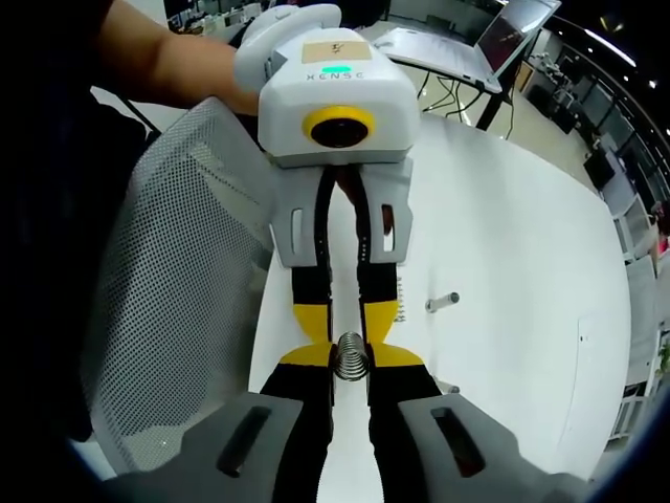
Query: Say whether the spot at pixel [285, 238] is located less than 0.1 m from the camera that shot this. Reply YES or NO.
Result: NO.
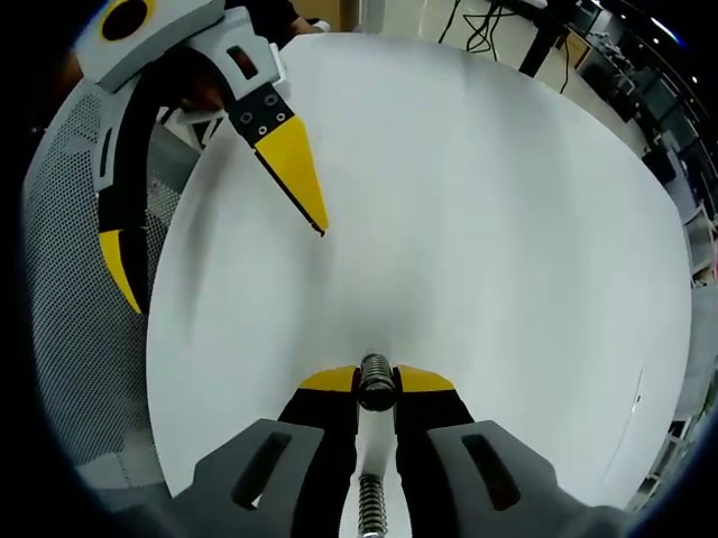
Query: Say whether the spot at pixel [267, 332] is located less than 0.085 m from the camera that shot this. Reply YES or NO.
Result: NO.
